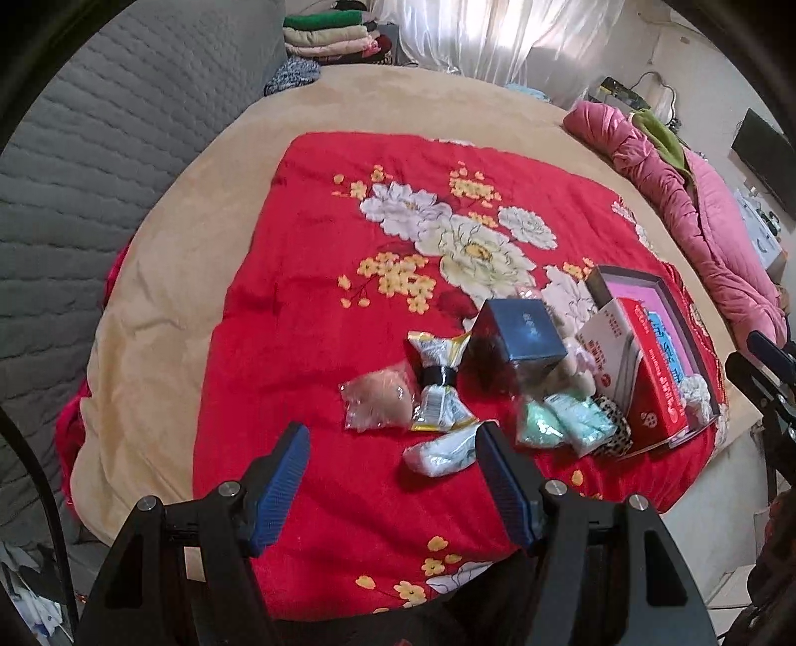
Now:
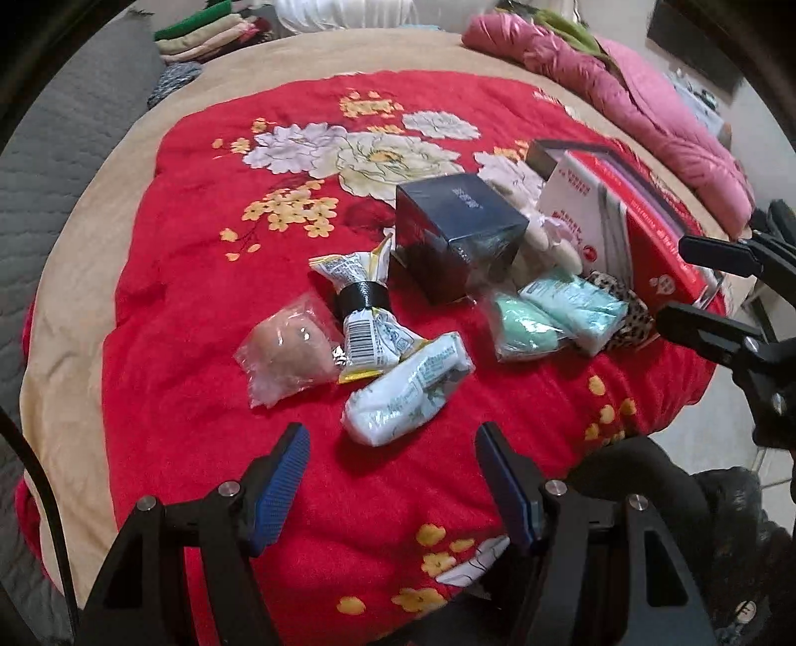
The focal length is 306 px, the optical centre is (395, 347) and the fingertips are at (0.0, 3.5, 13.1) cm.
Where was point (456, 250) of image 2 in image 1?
[513, 364]
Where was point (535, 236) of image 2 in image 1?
[568, 363]
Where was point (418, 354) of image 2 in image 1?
[469, 428]
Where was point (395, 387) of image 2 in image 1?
[452, 446]
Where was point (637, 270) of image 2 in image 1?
[634, 404]
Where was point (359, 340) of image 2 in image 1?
[433, 405]
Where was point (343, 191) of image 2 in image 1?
[440, 276]
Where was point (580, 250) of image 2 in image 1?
[599, 376]
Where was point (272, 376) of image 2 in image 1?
[368, 412]
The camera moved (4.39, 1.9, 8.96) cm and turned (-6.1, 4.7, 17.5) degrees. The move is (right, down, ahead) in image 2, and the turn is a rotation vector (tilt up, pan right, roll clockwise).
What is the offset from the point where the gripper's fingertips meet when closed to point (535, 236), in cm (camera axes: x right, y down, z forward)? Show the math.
In image 1: (568, 363)
Lens distortion: too large to triangulate
Depth by eye ≈ 20.1 cm
Right of the camera ≈ 10.5 cm
Down from the camera ≈ -8.3 cm
From the fingertips = (right, down, depth) − fingertips = (10.5, -8.3, 20.1) − (0.0, 3.5, 13.1) = (10.5, -11.8, 7.0) cm
Between the fingers? no
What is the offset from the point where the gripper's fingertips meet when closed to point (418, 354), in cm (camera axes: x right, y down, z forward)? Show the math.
In image 1: (469, 428)
Lens distortion: too large to triangulate
Depth by eye ≈ 15.8 cm
Right of the camera = (x − centre x) × depth ÷ focal length = (418 − 395) × 15.8 ÷ 306 = 1.2 cm
Down from the camera = (y − centre y) × depth ÷ focal length = (354 − 347) × 15.8 ÷ 306 = 0.4 cm
From the fingertips = (right, down, depth) − fingertips = (1.2, 0.4, 15.8) − (0.0, 3.5, 13.1) = (1.2, -3.1, 2.7) cm
Between the fingers? no
